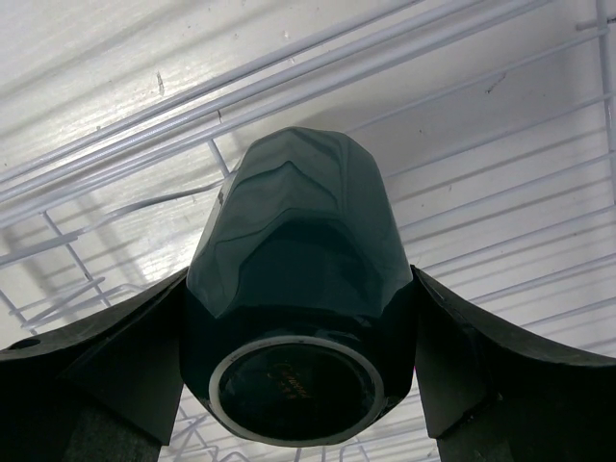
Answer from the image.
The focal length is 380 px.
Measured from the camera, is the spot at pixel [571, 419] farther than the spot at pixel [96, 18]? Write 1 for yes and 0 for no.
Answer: 0
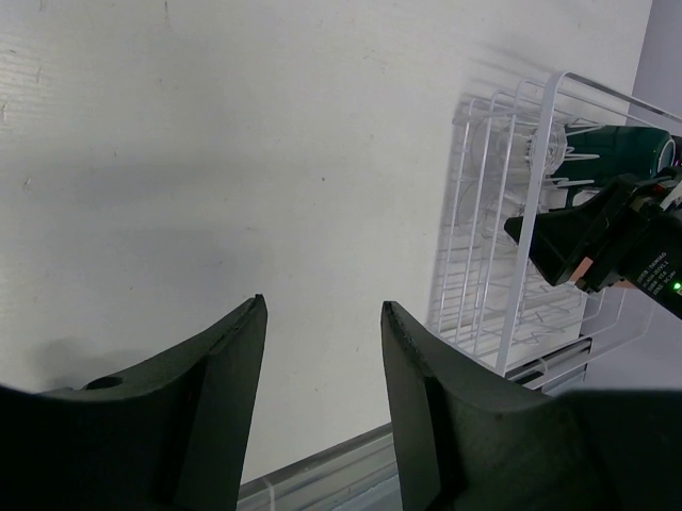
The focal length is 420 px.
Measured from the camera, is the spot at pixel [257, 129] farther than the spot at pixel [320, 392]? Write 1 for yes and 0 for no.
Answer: 0
